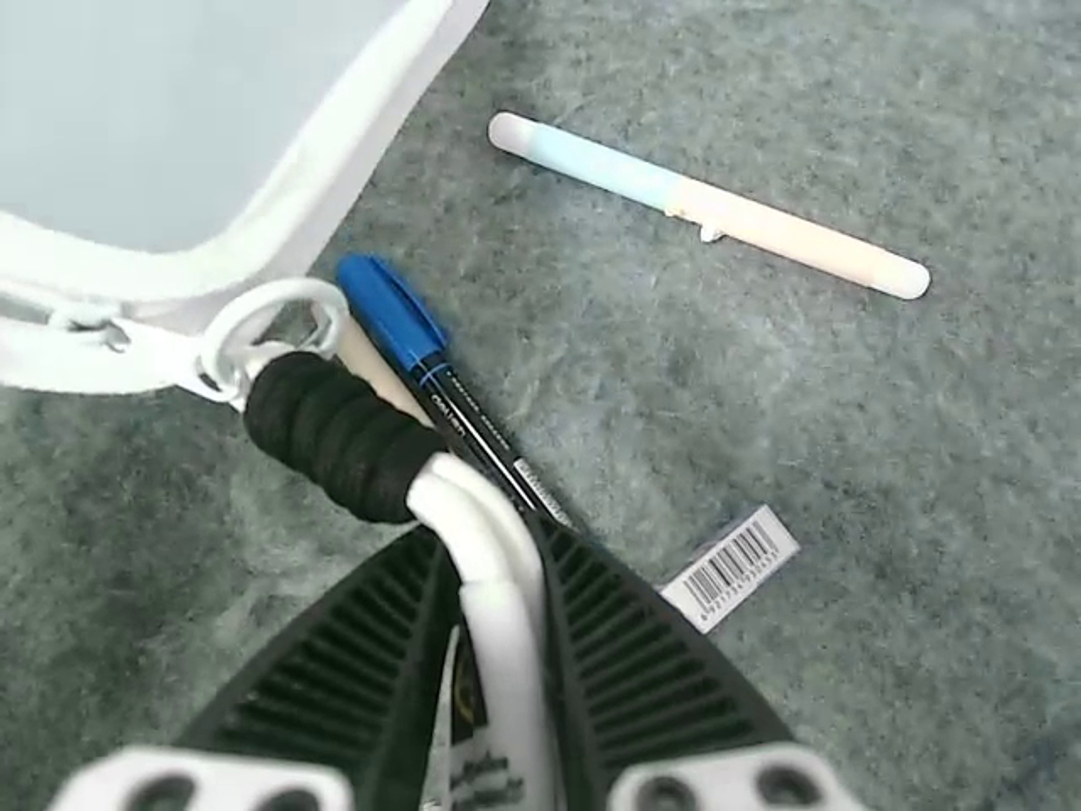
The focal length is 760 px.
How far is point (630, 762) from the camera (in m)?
0.081
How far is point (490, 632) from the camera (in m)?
0.108
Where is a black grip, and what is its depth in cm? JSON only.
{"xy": [352, 443], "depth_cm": 11.5}
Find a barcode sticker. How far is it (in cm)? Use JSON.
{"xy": [730, 566], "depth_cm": 20.1}
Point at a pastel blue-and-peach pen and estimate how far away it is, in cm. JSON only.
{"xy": [710, 206], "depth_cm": 23.6}
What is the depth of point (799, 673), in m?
0.212
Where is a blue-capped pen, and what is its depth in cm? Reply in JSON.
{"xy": [401, 323], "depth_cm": 22.6}
